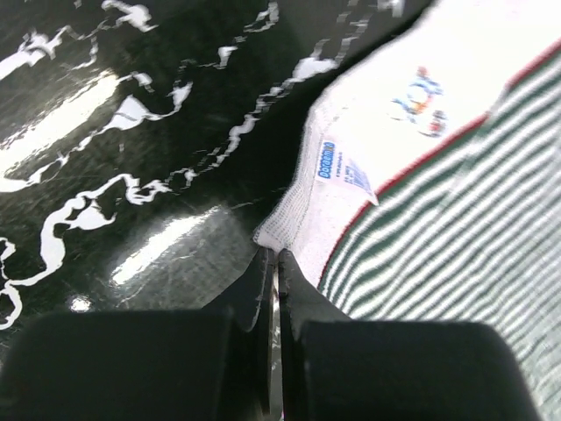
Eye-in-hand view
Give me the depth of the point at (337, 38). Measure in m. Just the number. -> 0.208
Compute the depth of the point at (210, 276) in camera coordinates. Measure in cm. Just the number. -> 22.6
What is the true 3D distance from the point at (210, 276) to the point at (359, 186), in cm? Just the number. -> 11.4
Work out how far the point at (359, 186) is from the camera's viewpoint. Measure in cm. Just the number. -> 22.1
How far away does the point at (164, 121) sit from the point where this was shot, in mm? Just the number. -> 189
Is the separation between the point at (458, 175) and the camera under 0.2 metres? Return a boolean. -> False
